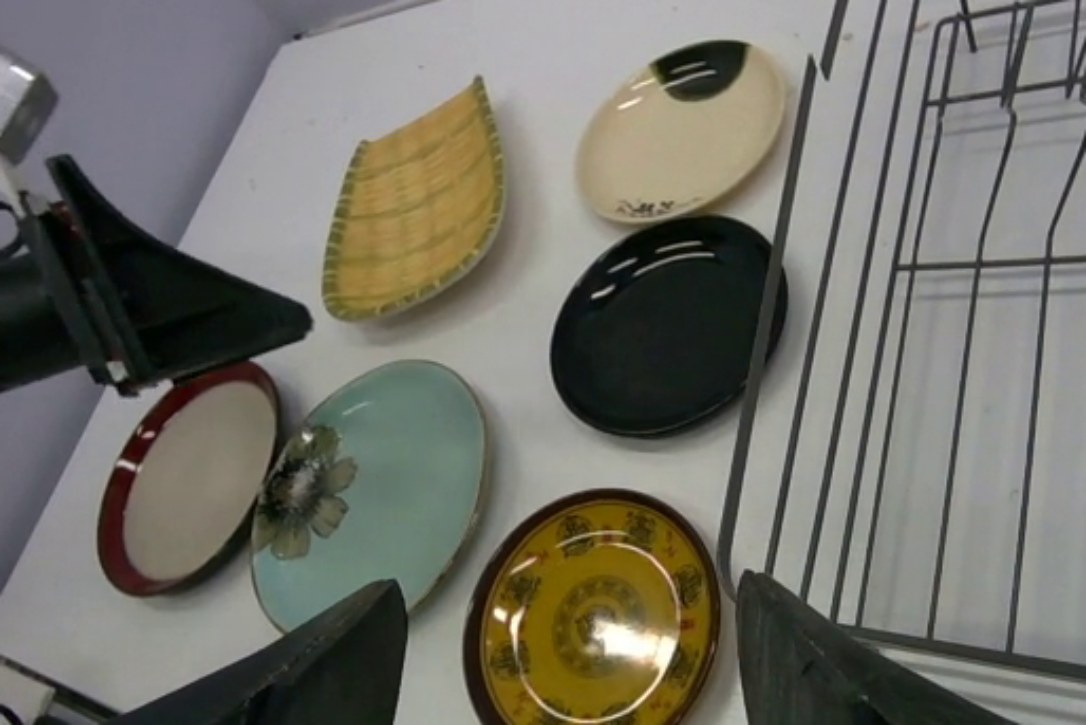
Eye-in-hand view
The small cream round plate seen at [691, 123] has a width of 15.0 centimeters.
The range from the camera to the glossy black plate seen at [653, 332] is 50.5 centimeters.
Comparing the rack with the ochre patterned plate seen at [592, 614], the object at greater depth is the ochre patterned plate.
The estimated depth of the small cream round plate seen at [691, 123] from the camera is 56.5 centimeters.
